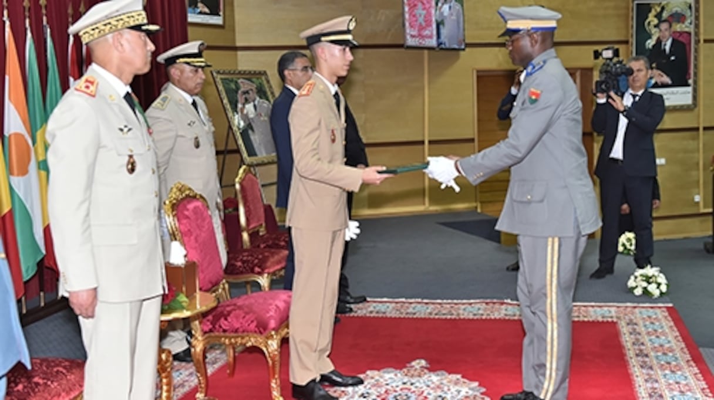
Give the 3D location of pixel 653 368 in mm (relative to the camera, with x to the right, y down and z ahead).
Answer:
(1462, 833, 3779)

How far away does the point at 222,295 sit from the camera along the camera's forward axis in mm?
3865

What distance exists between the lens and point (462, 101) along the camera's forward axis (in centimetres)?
948

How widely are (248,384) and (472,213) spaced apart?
6.01 metres

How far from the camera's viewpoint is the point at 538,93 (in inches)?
119

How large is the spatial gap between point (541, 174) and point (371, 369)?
140cm

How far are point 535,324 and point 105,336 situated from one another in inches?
67.4

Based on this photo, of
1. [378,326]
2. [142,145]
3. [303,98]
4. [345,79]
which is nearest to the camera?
[142,145]

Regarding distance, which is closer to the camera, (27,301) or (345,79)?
(27,301)

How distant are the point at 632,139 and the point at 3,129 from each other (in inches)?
169

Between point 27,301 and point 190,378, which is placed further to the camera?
point 27,301

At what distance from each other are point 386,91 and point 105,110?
7072 mm

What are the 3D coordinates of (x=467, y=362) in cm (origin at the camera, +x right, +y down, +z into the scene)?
(57, 83, 394)

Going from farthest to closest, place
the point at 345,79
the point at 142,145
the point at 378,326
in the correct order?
the point at 345,79, the point at 378,326, the point at 142,145

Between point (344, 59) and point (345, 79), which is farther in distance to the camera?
point (345, 79)

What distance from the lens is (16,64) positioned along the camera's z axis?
4.43 meters

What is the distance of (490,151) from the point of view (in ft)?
10.4

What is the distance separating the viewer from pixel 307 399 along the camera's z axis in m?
3.37

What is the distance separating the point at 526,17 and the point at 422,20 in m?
5.70

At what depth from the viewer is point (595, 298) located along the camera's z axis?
5.24 m

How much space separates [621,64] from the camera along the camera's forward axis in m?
5.61

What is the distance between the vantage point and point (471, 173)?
326 centimetres

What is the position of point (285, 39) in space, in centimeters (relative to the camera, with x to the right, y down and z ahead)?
(-81, -182, 865)
